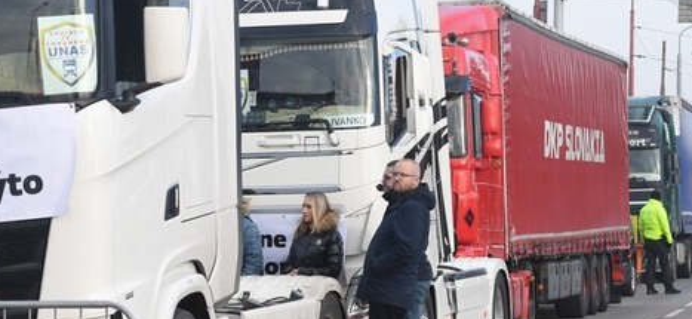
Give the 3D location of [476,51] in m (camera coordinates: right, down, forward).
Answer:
(1.42, -1.18, 20.58)

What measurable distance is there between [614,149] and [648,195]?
9.03 metres

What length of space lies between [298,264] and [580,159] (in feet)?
41.6

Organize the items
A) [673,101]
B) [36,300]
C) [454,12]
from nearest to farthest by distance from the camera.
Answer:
[36,300], [454,12], [673,101]

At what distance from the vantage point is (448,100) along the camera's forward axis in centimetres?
1888

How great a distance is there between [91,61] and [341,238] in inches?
206

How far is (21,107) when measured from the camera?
27.8 feet

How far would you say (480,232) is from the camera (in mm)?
19892

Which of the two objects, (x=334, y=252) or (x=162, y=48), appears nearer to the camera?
(x=162, y=48)

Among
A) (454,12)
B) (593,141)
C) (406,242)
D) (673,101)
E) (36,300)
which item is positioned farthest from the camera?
(673,101)

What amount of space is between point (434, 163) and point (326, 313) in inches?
133

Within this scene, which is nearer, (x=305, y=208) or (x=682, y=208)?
(x=305, y=208)

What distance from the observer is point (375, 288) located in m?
12.9

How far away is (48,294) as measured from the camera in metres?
8.41

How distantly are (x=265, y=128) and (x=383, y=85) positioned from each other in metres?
0.97

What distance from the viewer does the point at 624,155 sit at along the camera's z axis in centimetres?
2962

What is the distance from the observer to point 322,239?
1339 centimetres

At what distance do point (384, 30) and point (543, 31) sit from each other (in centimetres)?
877

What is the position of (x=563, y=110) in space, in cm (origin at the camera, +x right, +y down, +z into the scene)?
(280, -63, 2431)

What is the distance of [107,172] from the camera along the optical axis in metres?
8.61

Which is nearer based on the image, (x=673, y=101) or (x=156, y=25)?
(x=156, y=25)

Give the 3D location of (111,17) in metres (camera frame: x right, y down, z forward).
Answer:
(-1.09, -0.67, 8.74)

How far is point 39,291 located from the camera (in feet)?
27.6
